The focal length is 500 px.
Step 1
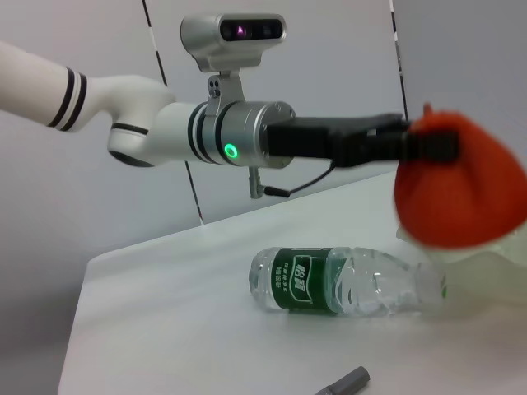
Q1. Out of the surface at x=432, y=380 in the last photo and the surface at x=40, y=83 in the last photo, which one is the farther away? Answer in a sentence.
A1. The more distant is the surface at x=40, y=83 in the last photo.

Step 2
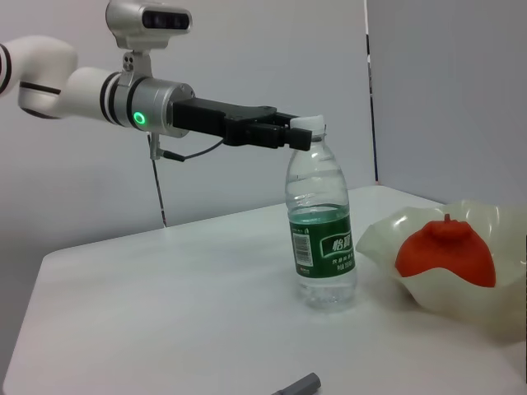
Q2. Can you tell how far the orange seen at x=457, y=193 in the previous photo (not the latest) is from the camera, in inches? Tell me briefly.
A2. Maybe 13 in.

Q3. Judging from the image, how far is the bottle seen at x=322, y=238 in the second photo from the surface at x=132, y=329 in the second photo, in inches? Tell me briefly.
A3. Roughly 8 in.

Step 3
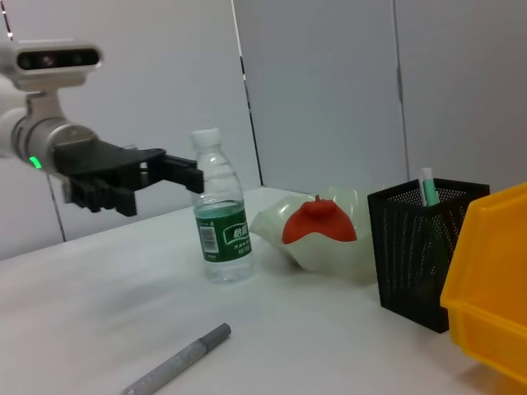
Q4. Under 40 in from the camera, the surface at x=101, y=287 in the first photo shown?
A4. yep

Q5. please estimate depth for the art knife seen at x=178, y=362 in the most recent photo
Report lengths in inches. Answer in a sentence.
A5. The art knife seen at x=178, y=362 in the most recent photo sits about 16 in away.

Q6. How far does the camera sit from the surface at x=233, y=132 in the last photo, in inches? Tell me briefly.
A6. Close to 40 in.

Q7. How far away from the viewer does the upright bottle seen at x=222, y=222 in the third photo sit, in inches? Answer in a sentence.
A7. The upright bottle seen at x=222, y=222 in the third photo sits about 22 in away.

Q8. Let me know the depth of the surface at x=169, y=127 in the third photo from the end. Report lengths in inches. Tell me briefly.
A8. Close to 19 in.

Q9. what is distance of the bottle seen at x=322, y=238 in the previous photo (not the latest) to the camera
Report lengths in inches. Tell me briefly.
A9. 18 in or so.

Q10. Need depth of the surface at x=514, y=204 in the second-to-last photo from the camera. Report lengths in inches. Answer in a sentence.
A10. The depth is 25 in.

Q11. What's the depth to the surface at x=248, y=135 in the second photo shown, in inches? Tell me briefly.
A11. Somewhere near 18 in.

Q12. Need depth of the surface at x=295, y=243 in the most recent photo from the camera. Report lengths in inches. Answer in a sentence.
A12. It's roughly 21 in from the lens.

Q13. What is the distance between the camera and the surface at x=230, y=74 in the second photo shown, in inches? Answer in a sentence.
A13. The surface at x=230, y=74 in the second photo shown sits about 33 in away.

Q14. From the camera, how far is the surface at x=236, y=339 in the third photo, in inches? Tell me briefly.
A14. Somewhere near 18 in.

